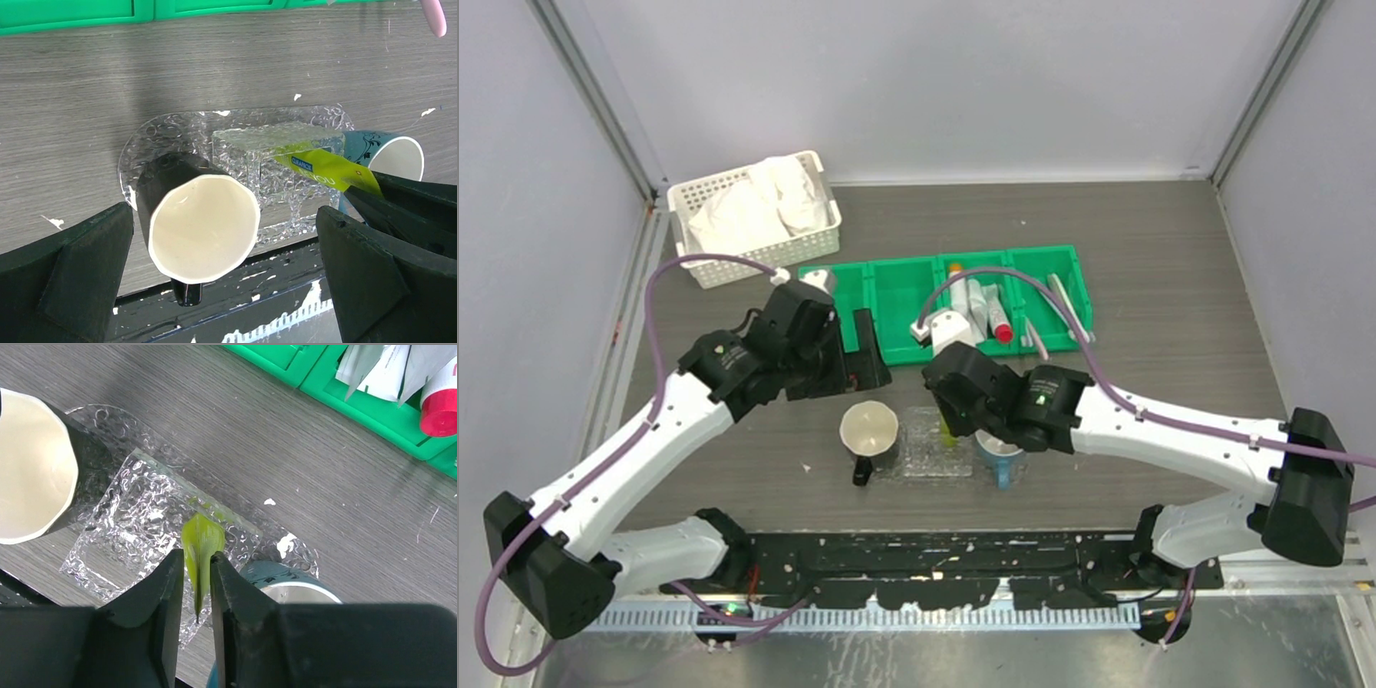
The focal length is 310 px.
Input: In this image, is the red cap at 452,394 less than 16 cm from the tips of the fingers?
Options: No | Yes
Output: No
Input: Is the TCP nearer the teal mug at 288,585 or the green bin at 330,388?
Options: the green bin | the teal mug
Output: the teal mug
